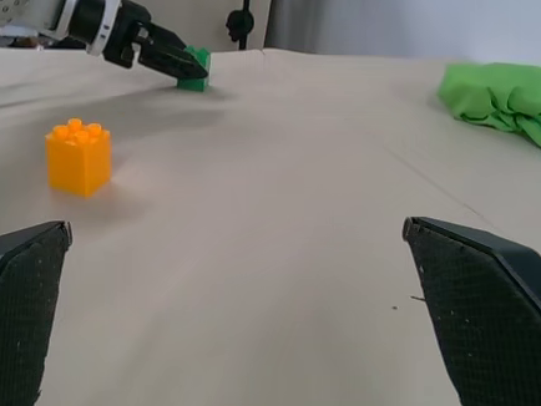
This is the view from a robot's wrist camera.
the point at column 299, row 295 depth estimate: 27.6 cm
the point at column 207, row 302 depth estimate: 26.0 cm
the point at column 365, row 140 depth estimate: 49.9 cm
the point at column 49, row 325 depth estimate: 8.7 cm
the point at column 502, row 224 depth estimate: 38.8 cm
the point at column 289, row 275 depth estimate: 29.0 cm
